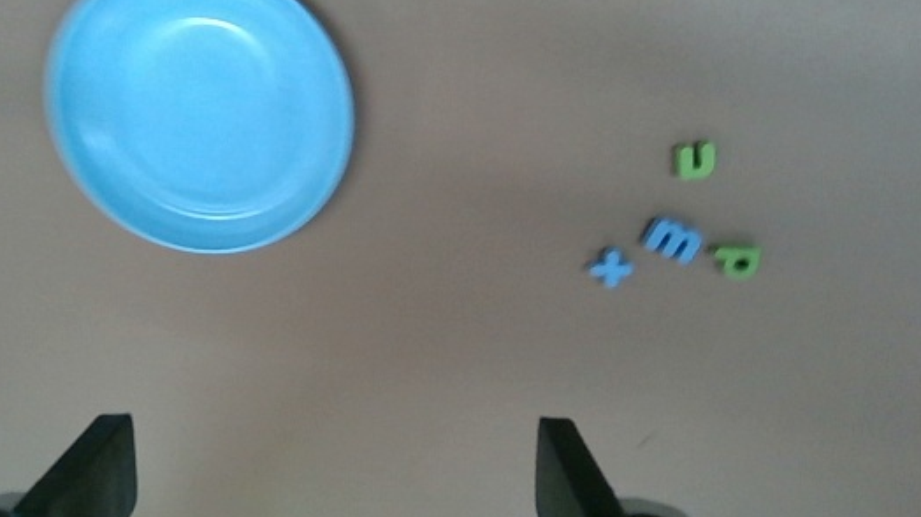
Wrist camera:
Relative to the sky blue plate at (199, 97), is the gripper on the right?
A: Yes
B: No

A: Yes

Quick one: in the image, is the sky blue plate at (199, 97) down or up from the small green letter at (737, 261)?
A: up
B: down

A: up

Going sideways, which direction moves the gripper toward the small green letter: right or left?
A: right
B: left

A: right

